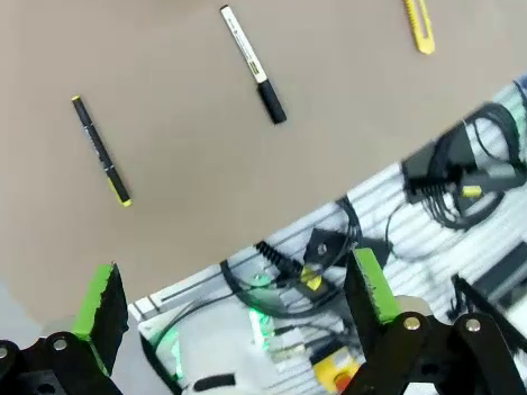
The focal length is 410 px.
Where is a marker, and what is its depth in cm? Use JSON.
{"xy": [266, 92], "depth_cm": 42.3}
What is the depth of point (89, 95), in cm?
42.7
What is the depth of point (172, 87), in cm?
42.8
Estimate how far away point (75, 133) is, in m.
0.437
